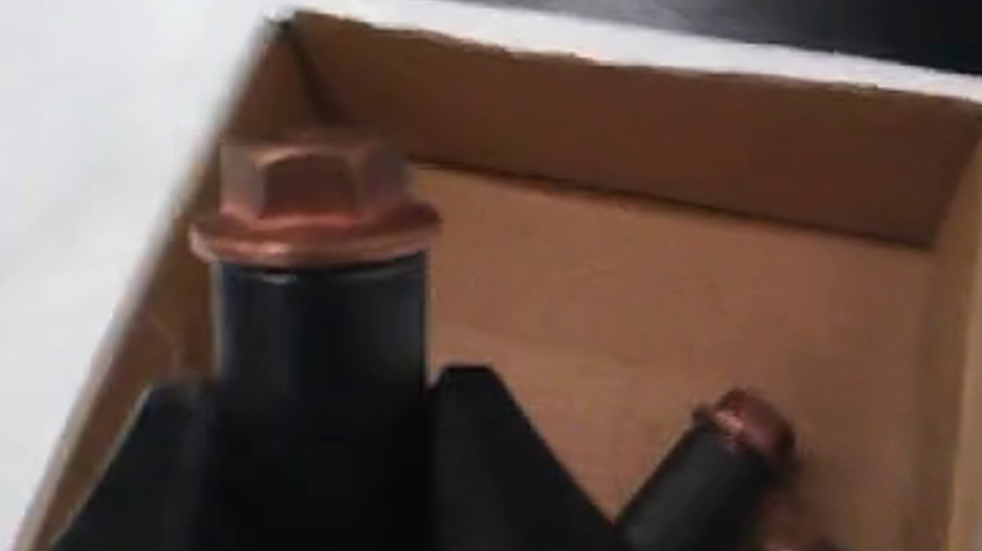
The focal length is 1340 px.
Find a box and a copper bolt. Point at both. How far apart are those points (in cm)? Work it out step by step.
Box: at (670, 237), depth ≈ 29.7 cm
Copper bolt: at (311, 201), depth ≈ 10.4 cm
Offset across the image ≈ 8.0 cm
Depth offset = 29.7 − 10.4 = 19.3 cm
Straight-line distance = √(offset across the image² + depth offset²) = √(8.0² + 19.3²) = 20.9 cm
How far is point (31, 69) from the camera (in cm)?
34.7
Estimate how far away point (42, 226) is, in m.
0.32
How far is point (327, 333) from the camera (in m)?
0.10
